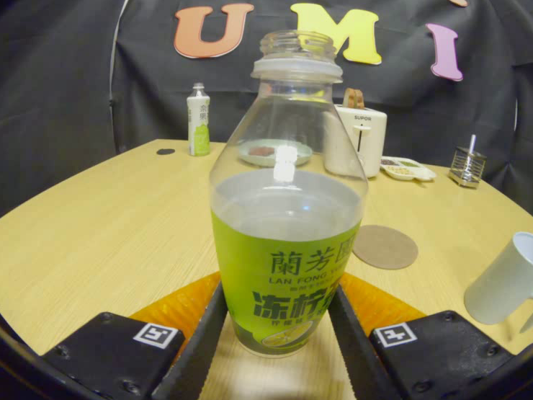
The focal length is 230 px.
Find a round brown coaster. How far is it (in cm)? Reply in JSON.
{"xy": [384, 246], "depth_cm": 26.1}
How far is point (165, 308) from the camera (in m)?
0.083
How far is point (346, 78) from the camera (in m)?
0.697
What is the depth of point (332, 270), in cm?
8.3
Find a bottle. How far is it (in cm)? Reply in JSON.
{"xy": [284, 203], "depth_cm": 7.2}
